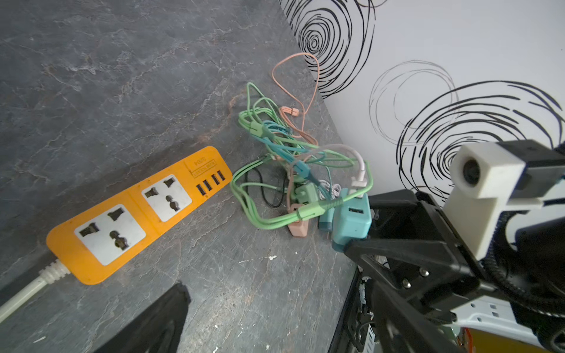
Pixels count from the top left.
What is the distance between the camera and point <512, 169> (millimeters)? Just the number.
126
What is the depth value of point <493, 35> (millimeters)? Just the number.
399
What's the as-the-crow-flies distance from point <241, 62> to point <107, 99> (millimeters)? Just the number.
230
What depth would a depth sensor at the camera report for point <181, 78> (millimeters)? Just the number.
270
Identify whichever of point <241, 62> and point <73, 271> lies farther from the camera.
point <241, 62>
Find the distance between point <377, 177> and point <512, 169>. Measure in millimeters. Just the number.
535
distance camera point <377, 177>
Measure in millimeters. Just the number.
636
Can you tell how far point <107, 99> is from the camera (millimeters)? Just the number.
205
